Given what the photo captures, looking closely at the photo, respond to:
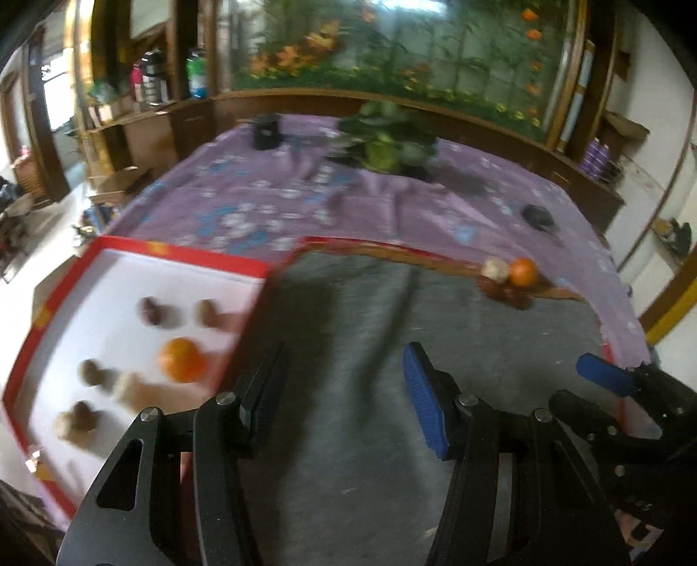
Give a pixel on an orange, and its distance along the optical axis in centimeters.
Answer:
(182, 360), 14.4 centimeters

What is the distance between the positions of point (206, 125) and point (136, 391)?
150.3cm

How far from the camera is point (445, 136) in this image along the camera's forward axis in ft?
3.593

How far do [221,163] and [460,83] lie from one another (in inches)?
47.86

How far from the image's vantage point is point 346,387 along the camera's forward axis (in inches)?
6.97

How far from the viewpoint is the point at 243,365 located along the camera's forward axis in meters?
0.174

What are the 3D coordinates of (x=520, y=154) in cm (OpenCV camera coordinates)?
(91.6, -67.8, 106.4)

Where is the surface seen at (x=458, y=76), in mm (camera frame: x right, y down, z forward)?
(547, -1005, 920)

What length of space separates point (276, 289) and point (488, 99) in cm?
141.0

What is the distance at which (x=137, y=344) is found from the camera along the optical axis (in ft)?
0.564

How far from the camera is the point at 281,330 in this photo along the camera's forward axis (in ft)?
0.664

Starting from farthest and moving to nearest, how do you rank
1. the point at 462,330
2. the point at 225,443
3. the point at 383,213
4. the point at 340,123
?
the point at 340,123, the point at 383,213, the point at 462,330, the point at 225,443

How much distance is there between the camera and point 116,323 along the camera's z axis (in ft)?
0.595

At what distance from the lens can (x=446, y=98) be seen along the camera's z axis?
3.256 ft

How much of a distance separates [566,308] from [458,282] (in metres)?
0.155

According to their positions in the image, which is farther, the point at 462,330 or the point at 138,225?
the point at 138,225

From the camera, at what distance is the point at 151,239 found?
26.8cm

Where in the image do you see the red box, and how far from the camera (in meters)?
[183,254], 0.222 meters

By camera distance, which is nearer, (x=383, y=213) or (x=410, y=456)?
(x=410, y=456)
